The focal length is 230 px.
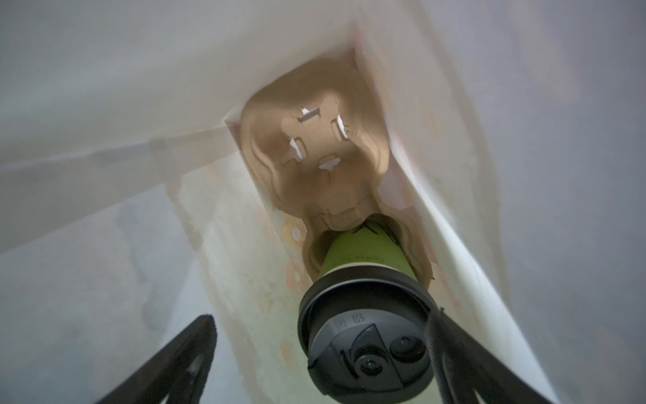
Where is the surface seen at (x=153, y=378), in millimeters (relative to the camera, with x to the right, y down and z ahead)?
(-46, 48, 63)

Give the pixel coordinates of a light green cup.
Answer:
[363, 251]

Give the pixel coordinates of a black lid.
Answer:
(367,346)

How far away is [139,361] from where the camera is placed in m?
0.176

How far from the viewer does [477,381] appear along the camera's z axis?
0.067m

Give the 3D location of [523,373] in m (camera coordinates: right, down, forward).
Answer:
(0.210, 0.172, 0.233)

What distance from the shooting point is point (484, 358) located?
0.219 ft

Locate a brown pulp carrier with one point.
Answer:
[315,175]

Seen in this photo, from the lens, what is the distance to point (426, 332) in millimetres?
97

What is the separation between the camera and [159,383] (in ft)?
0.211

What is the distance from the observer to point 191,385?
0.081 m

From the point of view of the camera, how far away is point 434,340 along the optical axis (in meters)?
0.090

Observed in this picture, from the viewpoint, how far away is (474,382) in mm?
69
